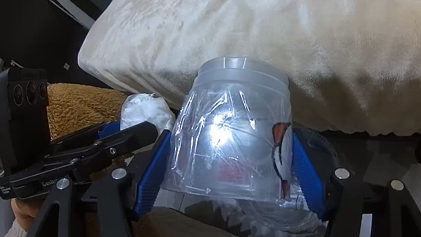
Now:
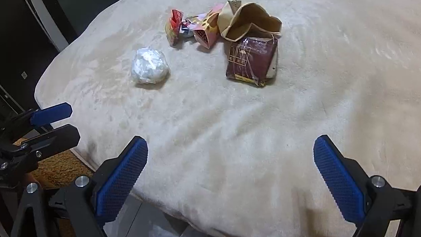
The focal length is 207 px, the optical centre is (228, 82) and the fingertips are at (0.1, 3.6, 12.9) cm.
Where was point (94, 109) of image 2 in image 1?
[133, 31]
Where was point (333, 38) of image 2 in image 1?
out of view
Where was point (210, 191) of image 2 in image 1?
[242, 32]
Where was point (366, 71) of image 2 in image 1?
out of view
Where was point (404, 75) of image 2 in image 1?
out of view
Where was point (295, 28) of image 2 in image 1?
out of view
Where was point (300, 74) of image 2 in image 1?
out of view
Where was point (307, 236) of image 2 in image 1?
[351, 51]
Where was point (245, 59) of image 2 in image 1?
out of view
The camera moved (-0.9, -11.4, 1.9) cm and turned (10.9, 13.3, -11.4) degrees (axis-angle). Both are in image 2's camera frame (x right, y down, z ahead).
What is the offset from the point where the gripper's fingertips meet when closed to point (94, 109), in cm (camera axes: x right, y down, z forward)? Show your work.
Same point in image 1: (133, 31)
Lens distortion: too large to triangulate
Depth by eye ≈ 27.9 cm
Right of the camera ≈ -21.4 cm
Down from the camera ≈ 4.4 cm
From the fingertips = (right, down, depth) - fingertips = (-21.4, 4.4, 27.9) - (0.1, 3.6, 12.9) = (-21.5, 0.8, 15.0) cm
Is that point where the fingertips would close? no
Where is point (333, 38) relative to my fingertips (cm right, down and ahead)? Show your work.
Same point in image 1: out of view, so can't triangulate
Depth by eye ≈ 24.1 cm
Right of the camera ≈ 13.6 cm
Down from the camera ≈ -5.7 cm
From the fingertips = (right, down, depth) - fingertips = (13.6, -5.7, 24.1) - (0.1, 3.6, 12.9) = (13.5, -9.3, 11.2) cm
Is that point where the fingertips would close? no
